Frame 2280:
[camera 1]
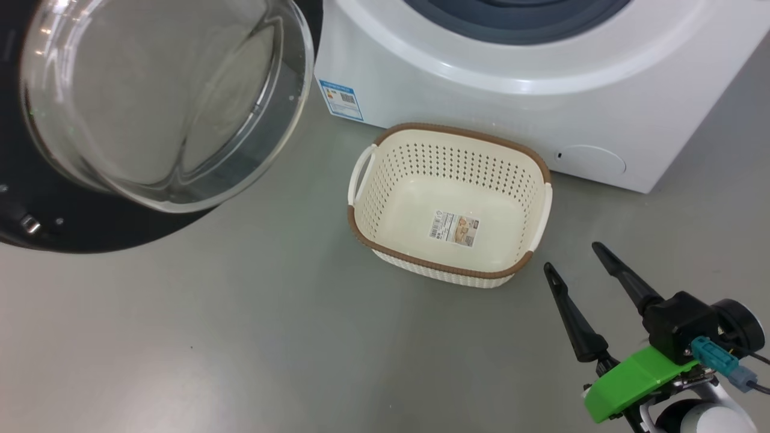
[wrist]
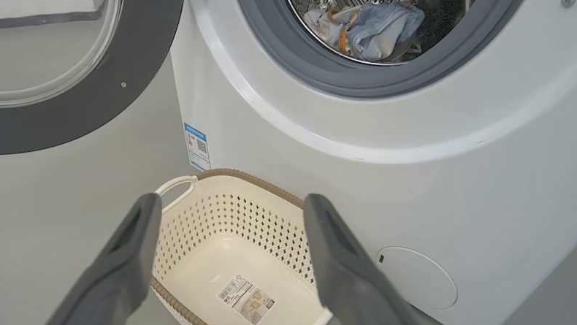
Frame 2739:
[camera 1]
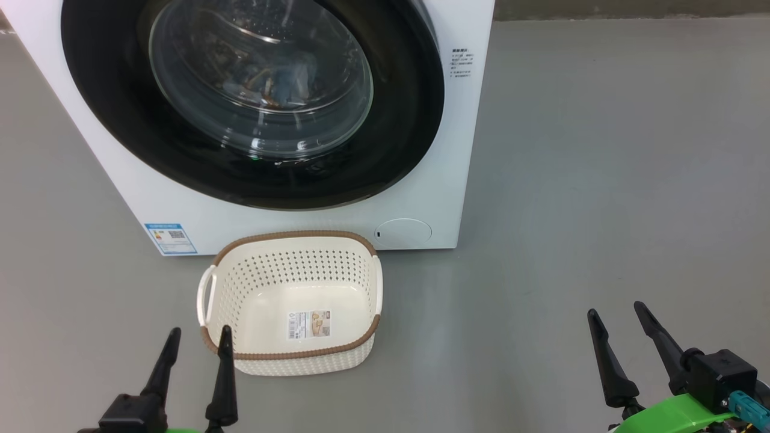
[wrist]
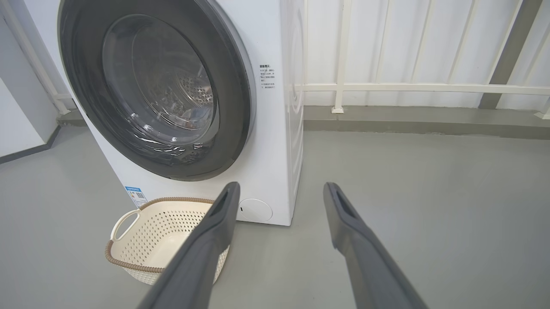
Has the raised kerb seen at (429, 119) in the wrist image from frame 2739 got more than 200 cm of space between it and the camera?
No
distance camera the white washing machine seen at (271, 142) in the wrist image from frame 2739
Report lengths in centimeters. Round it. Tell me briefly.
Roughly 50 cm from the viewpoint.
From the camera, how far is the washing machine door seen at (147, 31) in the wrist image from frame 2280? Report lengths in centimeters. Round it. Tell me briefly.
44 cm from the camera.
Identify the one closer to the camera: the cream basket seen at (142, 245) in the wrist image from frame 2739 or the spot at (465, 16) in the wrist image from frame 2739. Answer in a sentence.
The cream basket seen at (142, 245) in the wrist image from frame 2739 is closer.
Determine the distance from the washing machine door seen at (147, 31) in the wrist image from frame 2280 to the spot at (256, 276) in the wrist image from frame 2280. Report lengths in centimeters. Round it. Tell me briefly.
Approximately 41 cm.
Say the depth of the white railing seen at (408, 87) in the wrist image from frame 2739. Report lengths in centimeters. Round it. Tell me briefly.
Close to 115 cm.
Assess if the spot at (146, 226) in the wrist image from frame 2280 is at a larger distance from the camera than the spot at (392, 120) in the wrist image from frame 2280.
No
